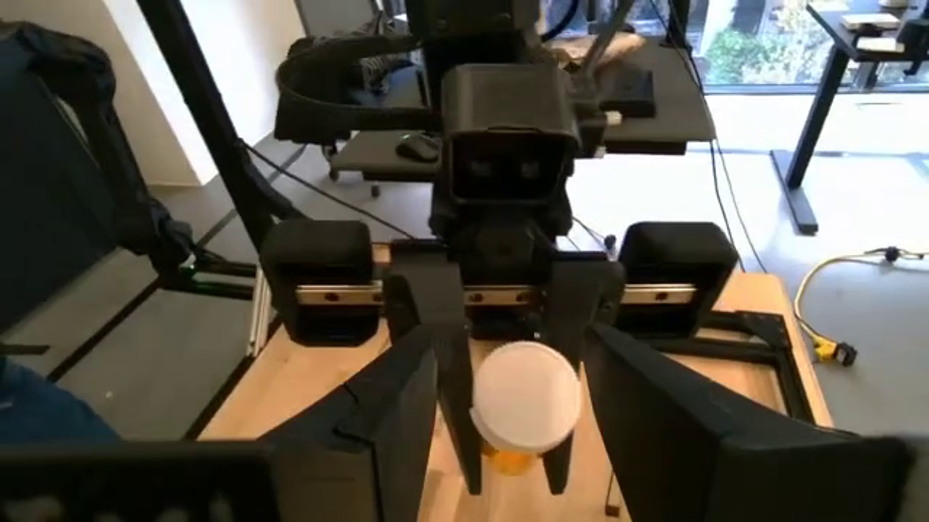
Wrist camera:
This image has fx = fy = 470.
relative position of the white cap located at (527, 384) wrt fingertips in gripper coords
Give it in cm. About 0.2 centimeters right, 1.1 centimeters down and 0.1 centimeters back.
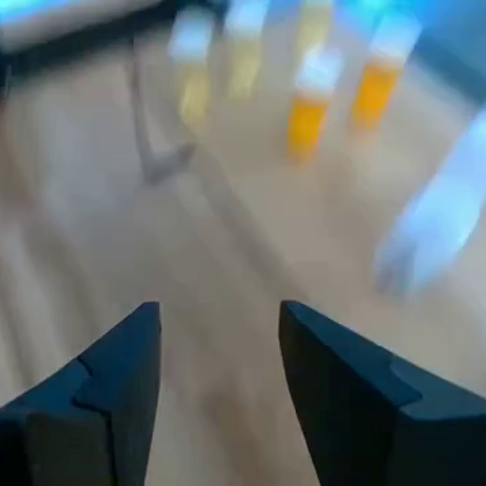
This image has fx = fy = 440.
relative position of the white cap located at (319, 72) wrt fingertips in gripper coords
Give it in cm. About 7.0 centimeters right, 6.1 centimeters up and 18.9 centimeters forward.
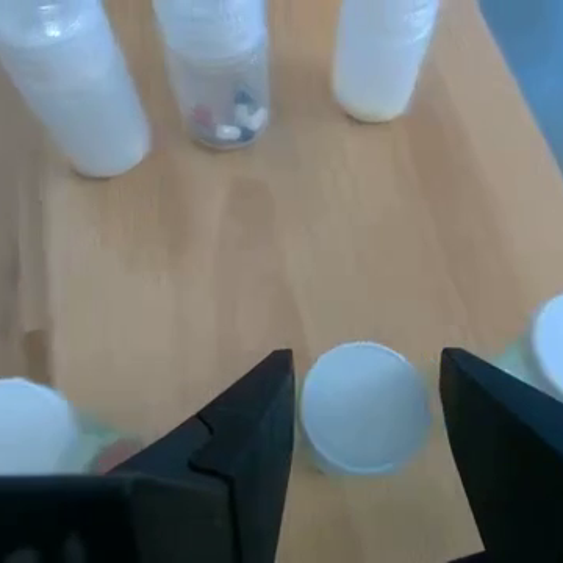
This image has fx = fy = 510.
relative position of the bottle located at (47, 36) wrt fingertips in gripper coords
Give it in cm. About 8.5 centimeters left, 7.0 centimeters up and 5.1 centimeters forward.
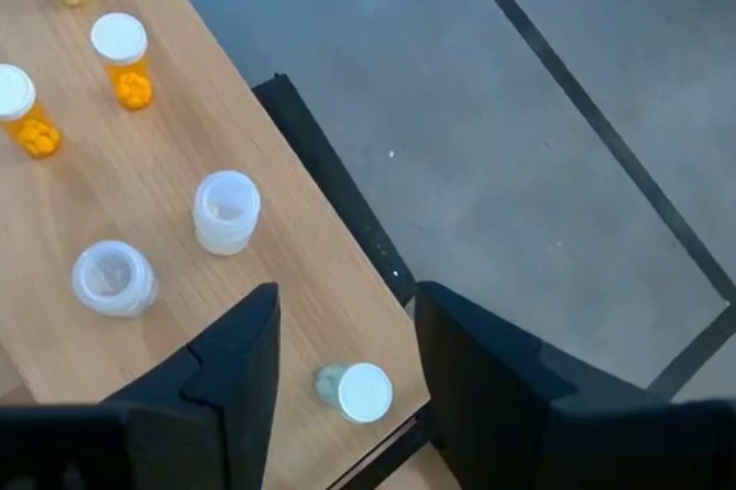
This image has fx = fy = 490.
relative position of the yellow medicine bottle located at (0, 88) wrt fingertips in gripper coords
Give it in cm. About 15.5 centimeters left, 3.2 centimeters up and 13.8 centimeters forward.
